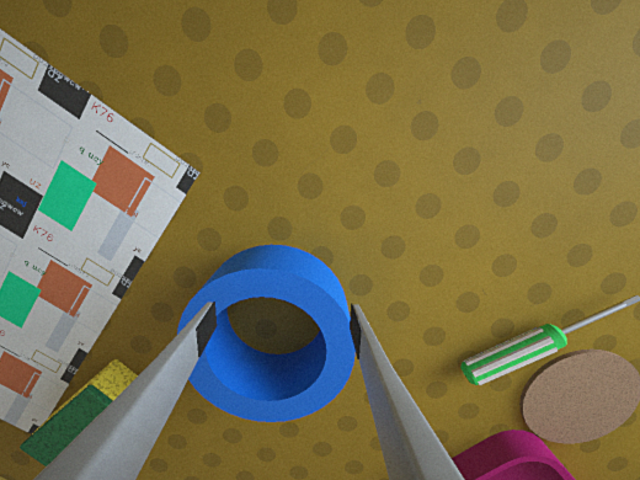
What's the depth to the screwdriver at pixel 527,347? I need it in mm. Around 219 mm
Taking 100 mm as the threshold, is pixel 69,175 beyond it from the camera? Yes
Need depth of pixel 63,385 from the camera. I need it in mm. Around 242 mm
